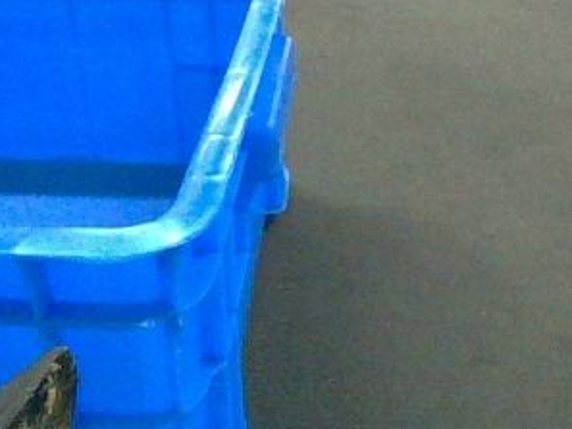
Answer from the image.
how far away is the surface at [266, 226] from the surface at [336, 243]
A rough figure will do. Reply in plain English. The 3D distance between the surface at [336, 243] and the surface at [266, 226] comes to 2 inches.
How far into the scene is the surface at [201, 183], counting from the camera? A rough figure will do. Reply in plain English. Measured from the camera, the surface at [201, 183] is 9 inches away.
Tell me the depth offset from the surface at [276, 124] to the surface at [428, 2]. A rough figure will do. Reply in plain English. Subtracting the depth of the surface at [276, 124] from that of the surface at [428, 2] gives 24 inches.
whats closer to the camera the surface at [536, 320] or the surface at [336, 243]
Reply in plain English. The surface at [536, 320] and the surface at [336, 243] differ in depth, and the closer of them is the surface at [536, 320].
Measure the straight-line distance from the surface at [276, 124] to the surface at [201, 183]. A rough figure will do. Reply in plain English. distance from the surface at [276, 124] to the surface at [201, 183] is roughly 4 inches
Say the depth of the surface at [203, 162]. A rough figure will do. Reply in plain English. The distance from the camera to the surface at [203, 162] is 10 inches.
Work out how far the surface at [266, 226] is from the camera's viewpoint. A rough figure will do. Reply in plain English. The range from the camera to the surface at [266, 226] is 20 inches.
